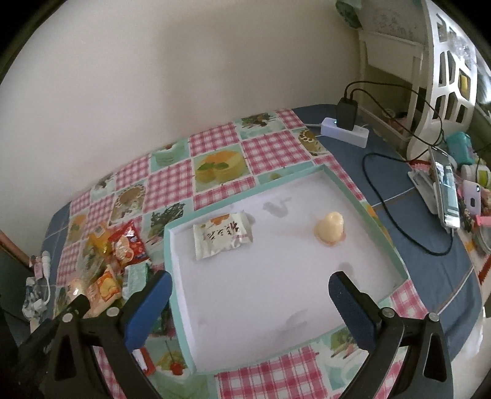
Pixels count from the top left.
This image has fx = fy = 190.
[request] Of the white packet seen at (222, 238) and the pale jelly cup, how many sit further left in the photo than the pale jelly cup: one or none?
[reply] one
[request] Filling the blank in 'the power strip is to the ___ of the white packet seen at (222, 238)', which word makes it false, left or right?
[reply] left
[request] Which of the power strip or the pale jelly cup could the wrist camera touch with a longer straight move?
[reply] the power strip
[request] Of the power strip and the pale jelly cup, is the pale jelly cup the one that isn't nearer the camera?
[reply] no
